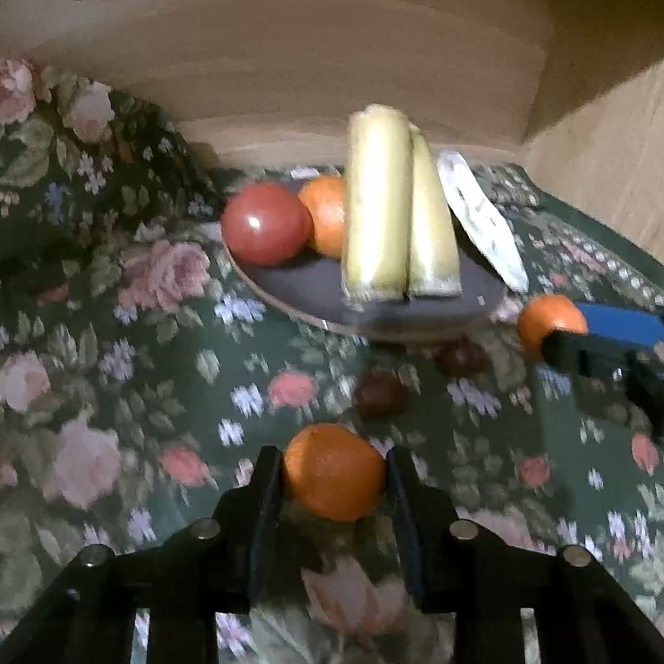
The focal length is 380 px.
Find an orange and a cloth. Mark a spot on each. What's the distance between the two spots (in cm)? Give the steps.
Orange: at (334, 473), depth ≈ 10.6 cm
Cloth: at (26, 333), depth ≈ 16.9 cm
Gap in the image plane ≈ 18.7 cm
Depth gap = 16.9 − 10.6 = 6.3 cm
Distance = √(gap in the image plane² + depth gap²) = √(18.7² + 6.3²) = 19.7 cm
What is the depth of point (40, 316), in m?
0.178
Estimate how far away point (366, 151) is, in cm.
17.6
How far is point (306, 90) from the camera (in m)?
0.288
